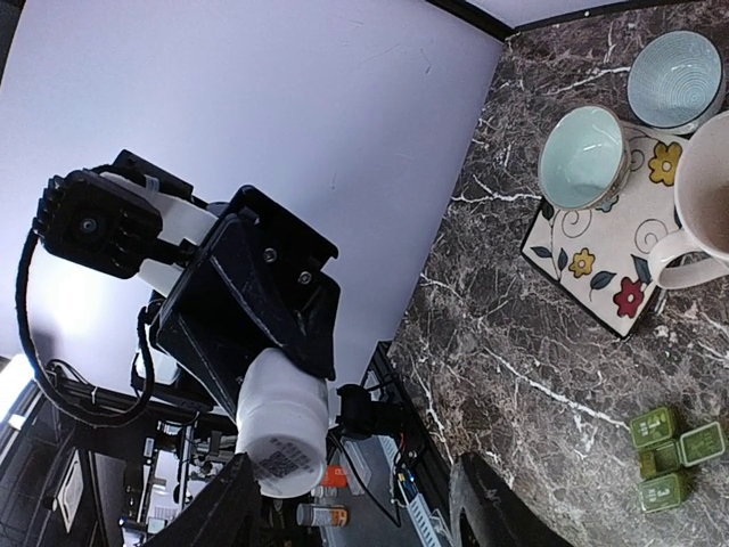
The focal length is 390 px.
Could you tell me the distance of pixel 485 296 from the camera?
55.9 cm

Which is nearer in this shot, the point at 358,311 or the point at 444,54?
the point at 444,54

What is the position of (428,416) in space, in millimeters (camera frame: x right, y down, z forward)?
(125, 237, 615)

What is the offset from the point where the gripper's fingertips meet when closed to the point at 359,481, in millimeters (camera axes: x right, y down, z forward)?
(11, 373, 633)

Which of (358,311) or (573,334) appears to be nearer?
(573,334)

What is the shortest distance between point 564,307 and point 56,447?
18.267ft

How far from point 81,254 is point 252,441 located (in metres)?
0.109

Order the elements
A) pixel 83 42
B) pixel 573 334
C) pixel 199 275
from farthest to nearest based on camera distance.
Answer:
pixel 83 42 > pixel 573 334 > pixel 199 275

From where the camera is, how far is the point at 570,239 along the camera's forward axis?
0.412 metres

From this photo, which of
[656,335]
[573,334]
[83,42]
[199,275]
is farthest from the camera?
[83,42]

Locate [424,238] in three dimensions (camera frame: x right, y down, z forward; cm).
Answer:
(14.5, -7.3, 79.2)

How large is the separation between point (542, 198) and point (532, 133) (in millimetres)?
135

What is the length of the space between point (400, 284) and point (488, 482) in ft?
2.450

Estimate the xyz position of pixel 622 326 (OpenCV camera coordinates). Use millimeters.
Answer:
(258, 50, 312)

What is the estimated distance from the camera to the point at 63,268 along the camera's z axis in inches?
25.37

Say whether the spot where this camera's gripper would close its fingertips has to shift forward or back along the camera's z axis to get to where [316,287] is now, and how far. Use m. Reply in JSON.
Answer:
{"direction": "forward", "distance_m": 0.092}

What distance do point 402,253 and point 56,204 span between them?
0.709 m

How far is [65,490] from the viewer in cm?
346.0

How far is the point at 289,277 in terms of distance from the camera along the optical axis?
0.182 metres

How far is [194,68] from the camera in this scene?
0.587 m

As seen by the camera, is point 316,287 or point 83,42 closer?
point 316,287

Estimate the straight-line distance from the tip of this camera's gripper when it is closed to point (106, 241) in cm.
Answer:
13.1

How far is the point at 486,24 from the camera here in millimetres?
630

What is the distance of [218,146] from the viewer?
647 millimetres

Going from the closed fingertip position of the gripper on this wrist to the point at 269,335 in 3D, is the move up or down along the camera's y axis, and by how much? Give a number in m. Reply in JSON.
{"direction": "up", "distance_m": 0.030}

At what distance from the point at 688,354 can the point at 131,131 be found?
0.847 m

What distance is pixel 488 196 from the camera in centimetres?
60.6
